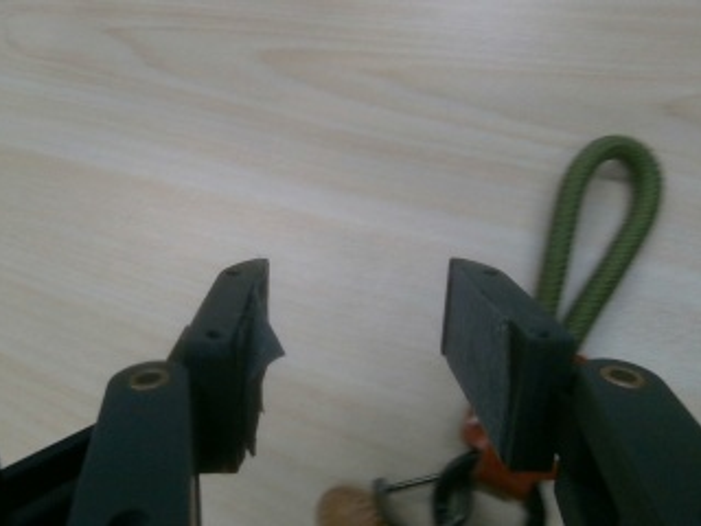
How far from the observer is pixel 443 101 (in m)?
0.172

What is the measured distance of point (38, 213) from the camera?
0.179 m

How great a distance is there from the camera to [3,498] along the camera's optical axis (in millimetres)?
52

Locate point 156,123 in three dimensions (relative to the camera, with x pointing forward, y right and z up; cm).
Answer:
(18.6, -7.8, 5.6)

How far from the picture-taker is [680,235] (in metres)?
0.145

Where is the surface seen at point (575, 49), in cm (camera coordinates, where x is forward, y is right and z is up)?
(17.2, 7.8, 7.5)

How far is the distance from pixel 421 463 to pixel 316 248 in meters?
0.073

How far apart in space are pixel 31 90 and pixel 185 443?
8.56 inches

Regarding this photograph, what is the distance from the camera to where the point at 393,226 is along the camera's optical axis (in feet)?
0.520

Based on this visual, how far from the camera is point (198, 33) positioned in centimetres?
19.9

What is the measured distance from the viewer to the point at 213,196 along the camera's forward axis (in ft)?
0.562

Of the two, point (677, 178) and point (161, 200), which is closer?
point (677, 178)

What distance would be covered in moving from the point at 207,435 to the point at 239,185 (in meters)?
0.116

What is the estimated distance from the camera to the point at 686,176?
151 millimetres

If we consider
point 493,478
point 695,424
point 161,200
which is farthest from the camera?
point 161,200

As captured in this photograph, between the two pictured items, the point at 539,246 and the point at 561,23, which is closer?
the point at 539,246

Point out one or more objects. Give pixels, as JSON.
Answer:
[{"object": "green cord keychain", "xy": [607, 235]}]

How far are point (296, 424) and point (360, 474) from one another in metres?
0.023
